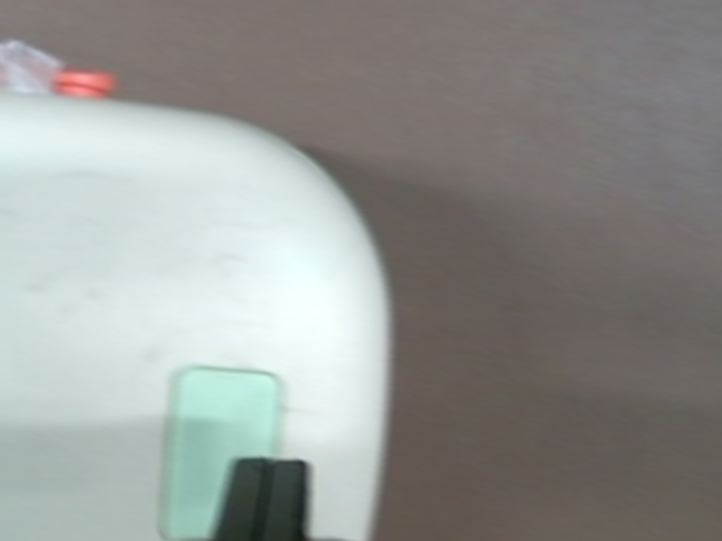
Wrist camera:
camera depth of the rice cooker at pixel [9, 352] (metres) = 0.18
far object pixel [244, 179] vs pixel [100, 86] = pixel [100, 86]
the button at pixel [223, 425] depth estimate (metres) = 0.19
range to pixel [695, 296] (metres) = 0.38
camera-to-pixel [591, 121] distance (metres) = 0.36
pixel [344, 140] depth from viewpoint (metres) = 0.36
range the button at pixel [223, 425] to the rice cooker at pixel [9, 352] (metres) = 0.05
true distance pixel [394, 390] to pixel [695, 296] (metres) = 0.15
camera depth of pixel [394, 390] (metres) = 0.38
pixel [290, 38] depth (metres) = 0.35
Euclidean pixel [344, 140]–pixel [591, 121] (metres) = 0.11
